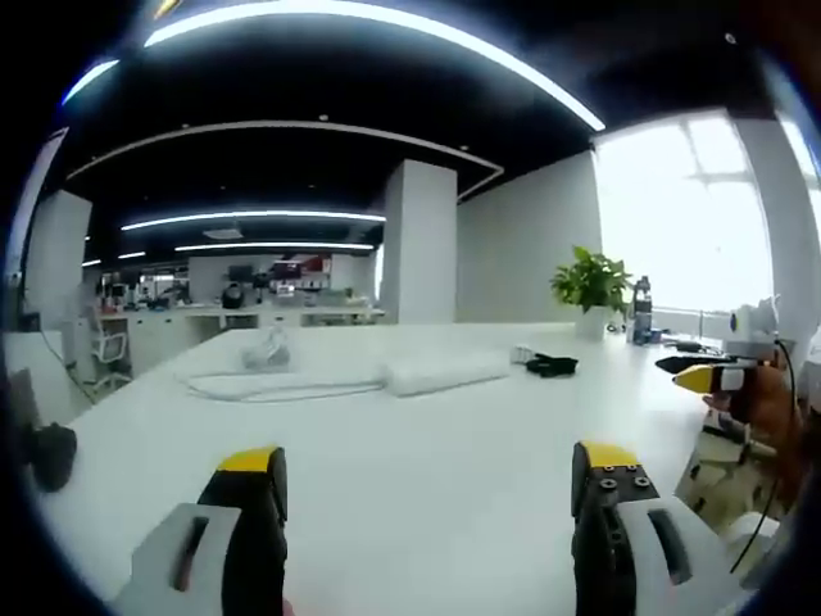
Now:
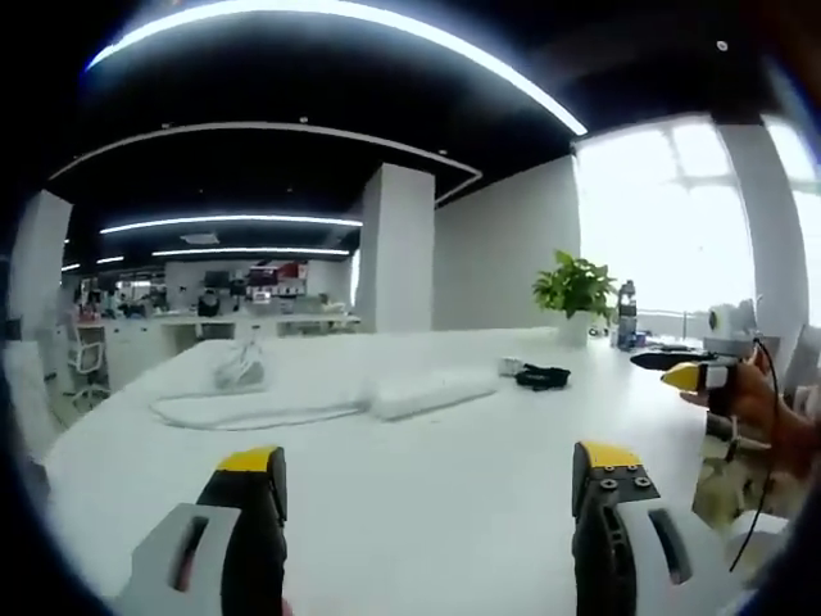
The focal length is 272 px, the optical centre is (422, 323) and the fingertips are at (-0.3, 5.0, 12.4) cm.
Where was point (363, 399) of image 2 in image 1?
[381, 378]
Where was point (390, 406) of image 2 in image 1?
[405, 385]
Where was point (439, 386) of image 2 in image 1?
[452, 369]
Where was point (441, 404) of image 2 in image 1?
[455, 385]
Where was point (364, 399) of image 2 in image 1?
[382, 378]
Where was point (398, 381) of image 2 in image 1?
[414, 364]
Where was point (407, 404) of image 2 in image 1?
[421, 384]
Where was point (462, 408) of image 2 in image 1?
[474, 390]
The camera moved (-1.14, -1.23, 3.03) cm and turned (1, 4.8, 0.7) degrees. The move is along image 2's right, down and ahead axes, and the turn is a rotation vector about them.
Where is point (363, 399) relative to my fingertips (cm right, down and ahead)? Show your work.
Same point in image 1: (381, 378)
Lens distortion: too large to triangulate
Estimated depth ~ 32.1 cm
Right of the camera ~ -7.3 cm
Down from the camera ~ 9.4 cm
From the fingertips = (right, down, depth) - fingertips = (-7.3, 9.4, 32.1) - (-0.3, 5.0, 12.4) = (-7.0, 4.4, 19.7) cm
Would closing now pinch that exact spot? no
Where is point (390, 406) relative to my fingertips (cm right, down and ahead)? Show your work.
Same point in image 1: (405, 385)
Lens distortion: too large to triangulate
Estimated depth ~ 29.8 cm
Right of the camera ~ -3.7 cm
Down from the camera ~ 9.4 cm
From the fingertips = (right, down, depth) - fingertips = (-3.7, 9.4, 29.8) - (-0.3, 5.0, 12.4) = (-3.4, 4.4, 17.4) cm
Would closing now pinch that exact spot? no
